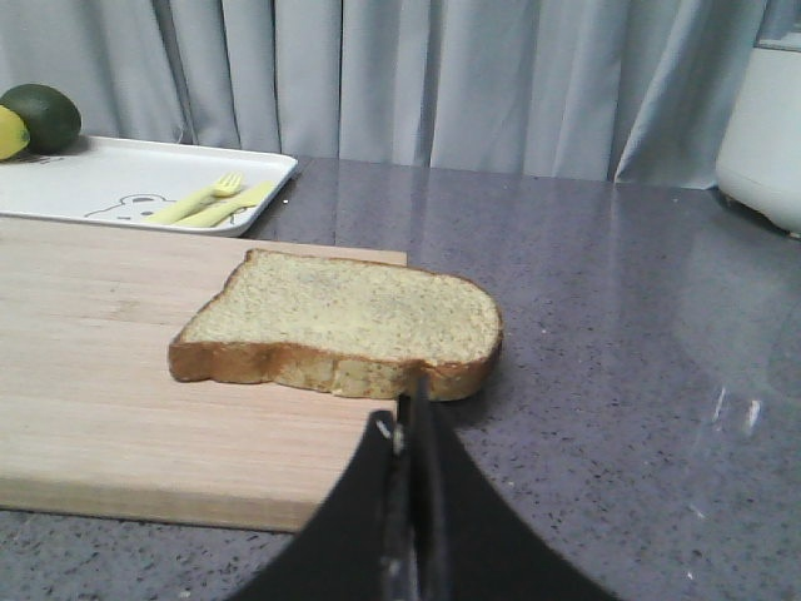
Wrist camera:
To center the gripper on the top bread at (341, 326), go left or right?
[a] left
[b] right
a

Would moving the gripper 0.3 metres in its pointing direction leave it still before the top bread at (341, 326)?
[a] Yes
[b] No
b

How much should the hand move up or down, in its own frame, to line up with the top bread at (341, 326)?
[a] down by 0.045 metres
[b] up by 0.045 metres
a

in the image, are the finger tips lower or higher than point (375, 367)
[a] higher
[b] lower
b

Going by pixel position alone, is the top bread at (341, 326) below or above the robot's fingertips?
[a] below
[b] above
b

